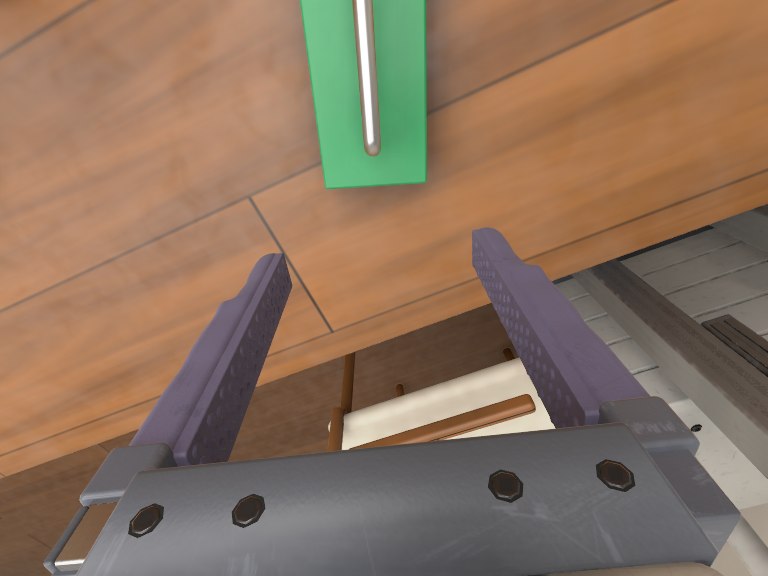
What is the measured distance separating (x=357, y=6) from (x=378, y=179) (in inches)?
3.86

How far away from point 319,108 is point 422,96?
64 millimetres

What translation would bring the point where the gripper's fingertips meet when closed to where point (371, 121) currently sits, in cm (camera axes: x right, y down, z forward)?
(-0.5, -7.7, 3.9)

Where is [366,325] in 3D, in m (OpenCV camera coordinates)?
(-0.016, 0.035, 0.354)

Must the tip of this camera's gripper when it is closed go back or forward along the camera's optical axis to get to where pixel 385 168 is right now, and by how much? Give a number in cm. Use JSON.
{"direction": "forward", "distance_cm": 8.8}

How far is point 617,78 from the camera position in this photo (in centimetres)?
25.9

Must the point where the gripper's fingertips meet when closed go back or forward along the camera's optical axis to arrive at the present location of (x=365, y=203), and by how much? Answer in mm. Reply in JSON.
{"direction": "forward", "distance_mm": 130}

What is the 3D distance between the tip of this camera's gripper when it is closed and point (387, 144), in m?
0.113

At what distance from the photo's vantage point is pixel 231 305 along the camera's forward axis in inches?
5.05

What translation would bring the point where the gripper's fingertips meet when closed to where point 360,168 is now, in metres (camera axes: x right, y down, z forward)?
(-0.014, -0.067, 0.087)

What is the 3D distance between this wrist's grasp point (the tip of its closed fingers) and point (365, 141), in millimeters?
83

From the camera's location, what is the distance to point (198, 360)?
104mm

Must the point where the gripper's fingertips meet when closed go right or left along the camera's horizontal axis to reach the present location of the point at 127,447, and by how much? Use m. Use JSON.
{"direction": "left", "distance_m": 0.050}

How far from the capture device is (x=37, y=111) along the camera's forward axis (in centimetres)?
26.1

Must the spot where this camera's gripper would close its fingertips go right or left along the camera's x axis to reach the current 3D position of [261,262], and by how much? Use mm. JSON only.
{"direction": "left", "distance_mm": 48}

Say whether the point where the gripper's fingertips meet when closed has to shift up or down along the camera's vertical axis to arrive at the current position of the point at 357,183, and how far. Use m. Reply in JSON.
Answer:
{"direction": "up", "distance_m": 0.058}

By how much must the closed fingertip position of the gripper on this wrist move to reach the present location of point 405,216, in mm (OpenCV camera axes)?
(19, -44, 136)

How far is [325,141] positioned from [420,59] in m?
0.074

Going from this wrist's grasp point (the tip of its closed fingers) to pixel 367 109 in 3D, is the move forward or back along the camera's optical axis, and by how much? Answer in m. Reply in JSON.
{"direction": "forward", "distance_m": 0.036}

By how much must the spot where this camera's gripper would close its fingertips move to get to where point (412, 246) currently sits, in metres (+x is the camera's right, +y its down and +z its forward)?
(0.026, -0.021, 0.148)
